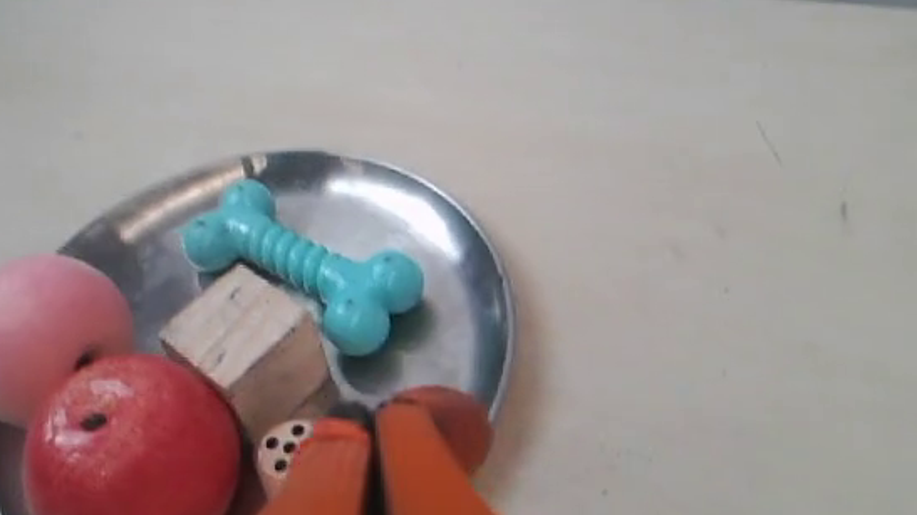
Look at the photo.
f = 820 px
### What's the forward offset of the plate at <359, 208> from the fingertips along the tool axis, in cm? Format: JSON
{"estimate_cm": 33.7}

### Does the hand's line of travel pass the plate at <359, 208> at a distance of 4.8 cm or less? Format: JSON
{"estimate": false}

